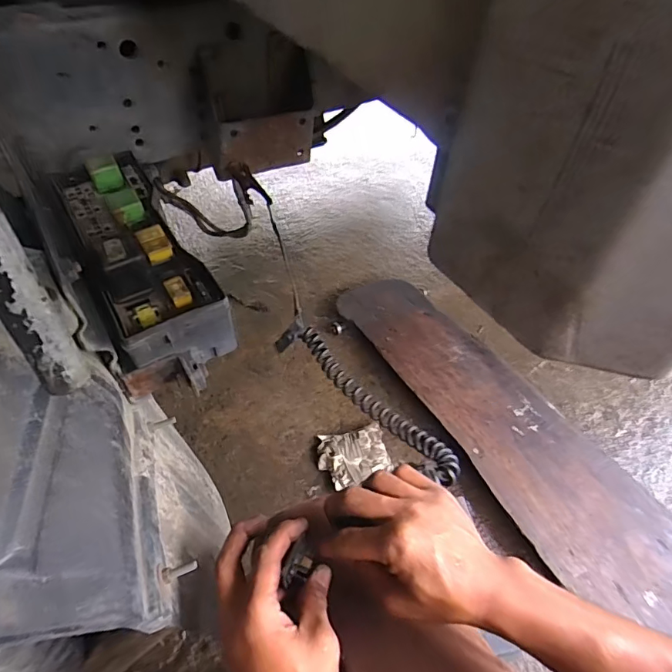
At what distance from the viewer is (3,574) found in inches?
9.24

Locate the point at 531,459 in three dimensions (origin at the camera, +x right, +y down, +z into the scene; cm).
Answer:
(37.2, 23.5, 89.6)

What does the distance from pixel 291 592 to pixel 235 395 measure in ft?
2.147

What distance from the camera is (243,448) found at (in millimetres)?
882

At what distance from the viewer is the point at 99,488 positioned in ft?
1.011

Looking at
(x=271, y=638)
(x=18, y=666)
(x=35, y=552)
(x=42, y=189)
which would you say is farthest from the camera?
(x=42, y=189)

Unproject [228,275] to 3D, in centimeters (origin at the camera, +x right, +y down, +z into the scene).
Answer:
(-31.3, -17.6, 137.0)

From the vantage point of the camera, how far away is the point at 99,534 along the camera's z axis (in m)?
0.298

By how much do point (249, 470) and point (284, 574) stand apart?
0.525 metres

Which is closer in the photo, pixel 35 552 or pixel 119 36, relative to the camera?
pixel 35 552

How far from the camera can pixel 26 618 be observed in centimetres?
24.0

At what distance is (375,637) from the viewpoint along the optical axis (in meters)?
0.371

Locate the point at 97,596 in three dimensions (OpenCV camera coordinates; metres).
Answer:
(-0.143, 0.156, 0.282)

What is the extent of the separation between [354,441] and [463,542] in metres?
0.570

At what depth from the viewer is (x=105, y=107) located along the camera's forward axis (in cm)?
54.3

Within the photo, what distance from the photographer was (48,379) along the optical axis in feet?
0.712

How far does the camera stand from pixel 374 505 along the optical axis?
0.360 meters

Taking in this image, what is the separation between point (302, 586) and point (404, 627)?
0.284 ft

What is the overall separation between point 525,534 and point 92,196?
2.701 feet

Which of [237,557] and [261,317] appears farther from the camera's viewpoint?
[261,317]

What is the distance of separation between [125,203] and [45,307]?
252 millimetres

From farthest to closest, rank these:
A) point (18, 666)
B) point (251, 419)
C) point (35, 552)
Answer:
point (251, 419)
point (18, 666)
point (35, 552)

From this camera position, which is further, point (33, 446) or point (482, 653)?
point (482, 653)
